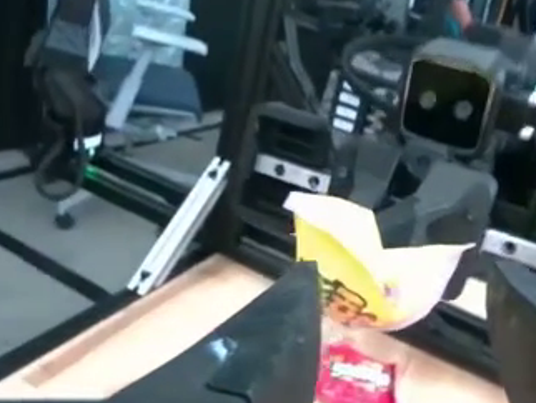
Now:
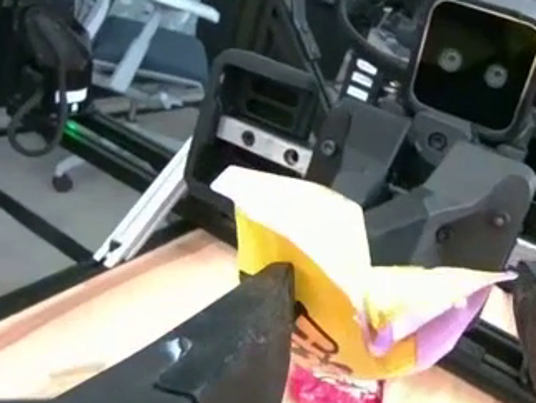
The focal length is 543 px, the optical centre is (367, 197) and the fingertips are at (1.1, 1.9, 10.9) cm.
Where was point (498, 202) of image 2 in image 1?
[469, 203]
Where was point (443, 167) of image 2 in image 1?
[427, 180]
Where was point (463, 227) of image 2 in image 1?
[445, 222]
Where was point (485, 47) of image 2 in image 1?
[453, 88]
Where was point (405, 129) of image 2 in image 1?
[399, 154]
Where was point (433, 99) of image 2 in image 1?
[419, 130]
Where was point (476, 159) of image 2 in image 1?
[450, 172]
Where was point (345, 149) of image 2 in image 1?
[355, 172]
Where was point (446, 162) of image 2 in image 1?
[429, 176]
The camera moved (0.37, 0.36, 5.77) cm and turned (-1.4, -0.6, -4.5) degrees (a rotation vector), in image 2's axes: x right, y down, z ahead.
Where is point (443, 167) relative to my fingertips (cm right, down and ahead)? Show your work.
Match in image 1: (427, 180)
Lens distortion: small
Without the rotation = (427, 180) rotated by (1.4, 0.6, 4.5) degrees = (434, 172)
Parallax in x = 434 - 443 = -9 px, too small to triangulate
Estimated depth ≈ 16.8 cm
Right of the camera = (x - centre x) × depth / focal length = (443 - 367) × 16.8 / 543 = 2.4 cm
Down from the camera = (y - centre y) × depth / focal length = (167 - 197) × 16.8 / 543 = -0.9 cm
Offset = (right, down, depth) - fingertips = (2.4, -0.9, 16.8) - (1.1, 1.9, 10.9) = (1.3, -2.8, 5.9) cm
Is that point where the fingertips would close? no
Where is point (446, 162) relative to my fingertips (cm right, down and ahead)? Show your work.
Match in image 1: (429, 176)
Lens distortion: small
Without the rotation = (429, 176) rotated by (1.4, 0.6, 4.5) degrees = (437, 168)
Parallax in x = 437 - 446 = -9 px, too small to triangulate
Estimated depth ≈ 16.9 cm
Right of the camera = (x - centre x) × depth / focal length = (446 - 367) × 16.9 / 543 = 2.5 cm
Down from the camera = (y - centre y) × depth / focal length = (162 - 197) × 16.9 / 543 = -1.1 cm
Offset = (right, down, depth) - fingertips = (2.5, -1.1, 16.9) - (1.1, 1.9, 10.9) = (1.4, -3.0, 6.0) cm
Is that point where the fingertips would close? no
